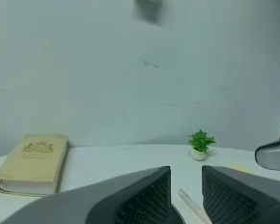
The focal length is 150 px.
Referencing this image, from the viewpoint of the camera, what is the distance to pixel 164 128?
2.044 feet

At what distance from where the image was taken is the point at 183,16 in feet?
1.605

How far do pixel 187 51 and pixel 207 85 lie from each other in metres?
0.194

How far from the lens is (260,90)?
777 mm

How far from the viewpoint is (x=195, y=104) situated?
0.637 metres

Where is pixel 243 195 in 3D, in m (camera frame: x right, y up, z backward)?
(0.047, -0.043, -0.054)

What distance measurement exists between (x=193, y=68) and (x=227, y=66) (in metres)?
0.223

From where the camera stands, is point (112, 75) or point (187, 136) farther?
point (187, 136)

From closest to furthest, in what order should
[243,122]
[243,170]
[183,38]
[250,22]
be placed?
[243,170]
[183,38]
[250,22]
[243,122]

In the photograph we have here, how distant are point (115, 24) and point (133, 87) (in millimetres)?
224

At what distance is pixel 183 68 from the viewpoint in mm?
562

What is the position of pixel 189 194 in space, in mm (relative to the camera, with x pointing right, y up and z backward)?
(120, -226, -351)

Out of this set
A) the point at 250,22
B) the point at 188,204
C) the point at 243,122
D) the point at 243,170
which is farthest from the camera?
the point at 243,122

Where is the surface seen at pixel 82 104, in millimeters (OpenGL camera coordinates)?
(-194, 22, -505)

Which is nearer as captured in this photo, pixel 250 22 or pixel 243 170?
pixel 243 170

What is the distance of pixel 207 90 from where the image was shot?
24.92 inches

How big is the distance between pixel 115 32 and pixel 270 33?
1047mm

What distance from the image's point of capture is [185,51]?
0.542 meters

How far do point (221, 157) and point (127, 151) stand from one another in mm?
369

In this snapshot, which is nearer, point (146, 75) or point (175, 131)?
point (146, 75)

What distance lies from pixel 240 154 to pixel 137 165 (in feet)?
1.471

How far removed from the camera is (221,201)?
7.7cm

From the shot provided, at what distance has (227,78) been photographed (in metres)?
0.650
